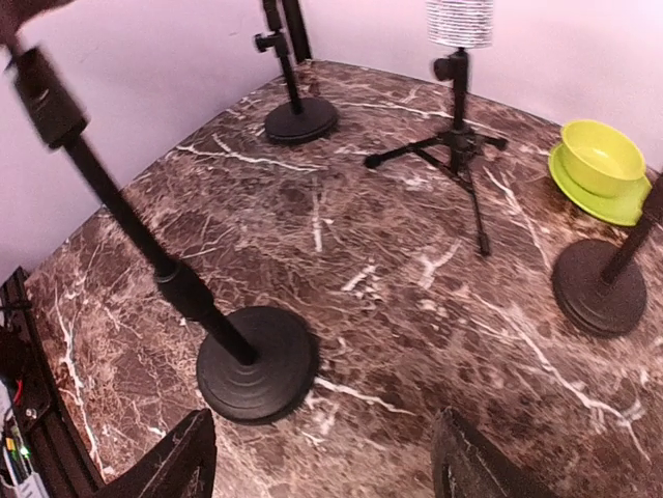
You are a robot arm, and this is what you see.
**Question:** What's the additional depth of pixel <103, 403> compared with pixel <189, 448>? I need it in inches. Roughly is fine.
**Answer:** 9 inches behind.

**Question:** i need the depth for pixel <583, 247>
I need it in inches. Roughly is fine.
**Answer:** I'd say 11 inches.

**Question:** How far into the scene is pixel <313, 65>, counting from the camera? I need it in inches. Roughly is fine.
**Answer:** Estimated at 26 inches.

**Question:** Pixel <313, 65> and pixel <583, 247>: distance? I need it in inches. Roughly is fine.
**Answer:** ~23 inches

**Question:** Does pixel <324, 108> sit beyond the 30 inches mark from the camera?
**Answer:** no

**Question:** Tell me how far into the scene pixel <291, 107> sits, measured from the camera. I need it in inches. Roughly is fine.
**Answer:** Estimated at 20 inches.

**Question:** Report the depth value at pixel <200, 211>. I need it in inches. Roughly is fine.
**Answer:** 17 inches, roughly.

